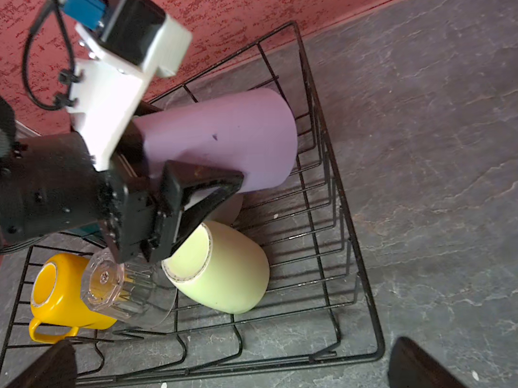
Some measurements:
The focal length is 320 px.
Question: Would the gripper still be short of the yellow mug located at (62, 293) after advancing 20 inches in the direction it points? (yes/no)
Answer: no

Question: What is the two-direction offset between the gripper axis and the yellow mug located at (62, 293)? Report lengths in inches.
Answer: The alignment correction needed for the yellow mug located at (62, 293) in the gripper's frame is 7.8 inches left and 7.8 inches down.

